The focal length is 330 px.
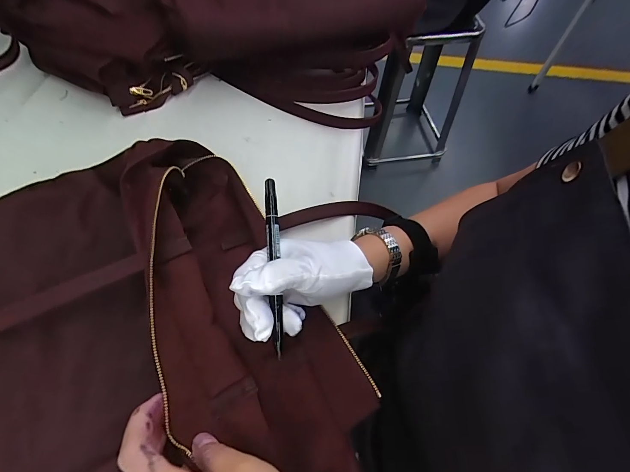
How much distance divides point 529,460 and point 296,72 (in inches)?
19.03

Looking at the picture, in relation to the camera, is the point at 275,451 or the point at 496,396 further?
the point at 275,451

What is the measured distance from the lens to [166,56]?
442 millimetres

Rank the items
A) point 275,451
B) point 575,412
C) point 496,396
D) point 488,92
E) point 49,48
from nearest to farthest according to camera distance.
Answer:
point 575,412, point 496,396, point 275,451, point 49,48, point 488,92

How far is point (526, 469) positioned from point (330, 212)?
0.897 ft

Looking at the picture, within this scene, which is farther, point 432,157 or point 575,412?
point 432,157

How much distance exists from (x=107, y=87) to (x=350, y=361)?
46.1cm

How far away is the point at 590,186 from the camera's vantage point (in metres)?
0.179

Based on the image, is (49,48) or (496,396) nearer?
(496,396)

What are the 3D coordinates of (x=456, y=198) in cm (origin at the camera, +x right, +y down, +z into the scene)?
(15.8, -4.2, 36.9)

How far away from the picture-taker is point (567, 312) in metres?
0.156

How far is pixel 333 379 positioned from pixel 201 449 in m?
0.109

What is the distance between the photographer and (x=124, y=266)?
0.275m

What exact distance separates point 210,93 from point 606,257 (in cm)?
50.3

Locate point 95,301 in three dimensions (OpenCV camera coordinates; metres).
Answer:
(-0.176, 0.053, 0.265)

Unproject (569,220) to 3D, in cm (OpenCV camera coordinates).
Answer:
(13.6, -0.8, 17.7)

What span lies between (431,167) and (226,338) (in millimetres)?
1264

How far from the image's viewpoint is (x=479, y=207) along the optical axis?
0.260 m

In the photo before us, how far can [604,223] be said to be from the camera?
0.162m

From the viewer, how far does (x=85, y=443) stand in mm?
238

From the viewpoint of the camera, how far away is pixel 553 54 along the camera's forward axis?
1.352 m

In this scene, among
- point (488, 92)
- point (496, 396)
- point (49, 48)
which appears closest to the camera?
point (496, 396)

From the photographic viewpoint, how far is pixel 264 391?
0.265 metres
